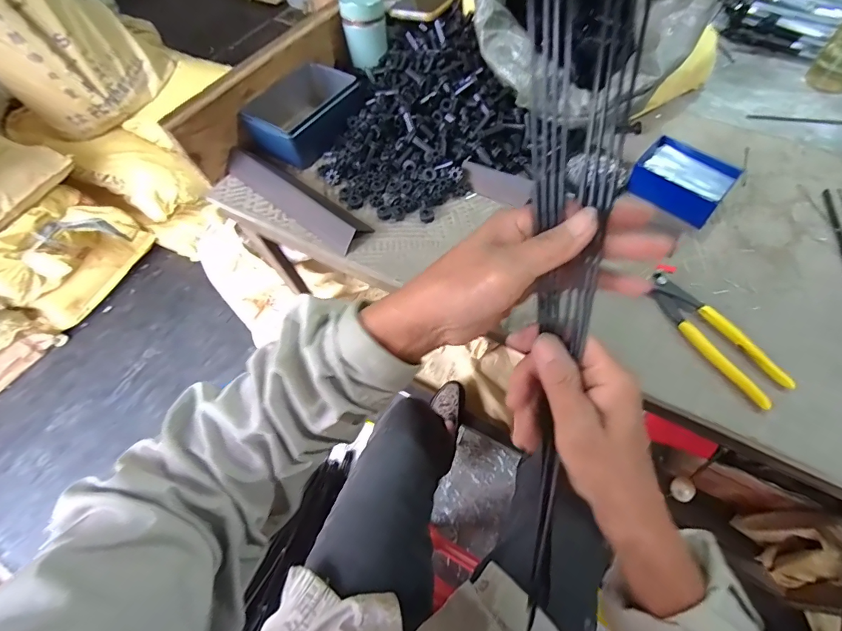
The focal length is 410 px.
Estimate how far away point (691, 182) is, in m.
0.504
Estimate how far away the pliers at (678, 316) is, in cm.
41.7
